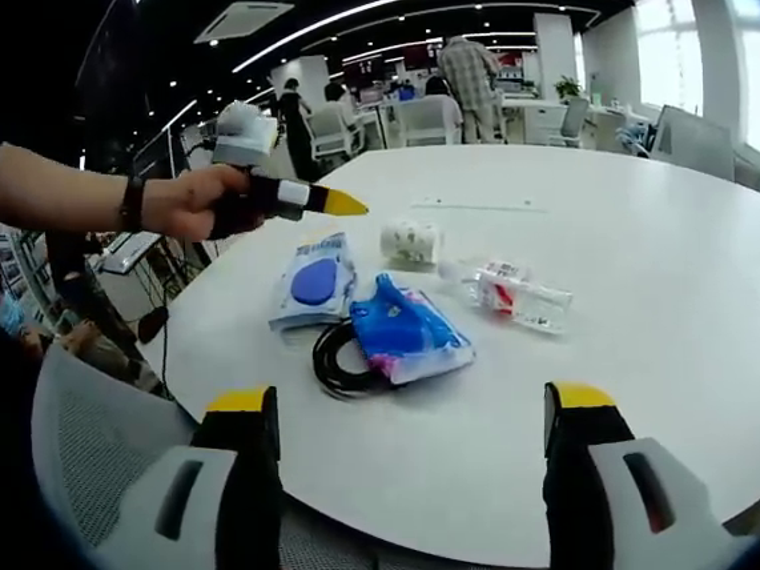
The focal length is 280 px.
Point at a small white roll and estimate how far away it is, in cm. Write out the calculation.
Position in the image: (411, 241)
Endpoints: (380, 237), (440, 245)
Size in the image = sqrt((440 - 380)**2 + (245 - 237)**2) = 61 px
Physical size ~ 9.0 cm
Distance = focal length * physical size / size in the image = 280 * 9.0 / 61 = 41.3 cm
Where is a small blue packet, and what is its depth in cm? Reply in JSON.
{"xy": [314, 290], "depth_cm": 39.6}
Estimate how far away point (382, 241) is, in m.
0.423
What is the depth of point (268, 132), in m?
0.253
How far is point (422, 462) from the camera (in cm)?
19.6
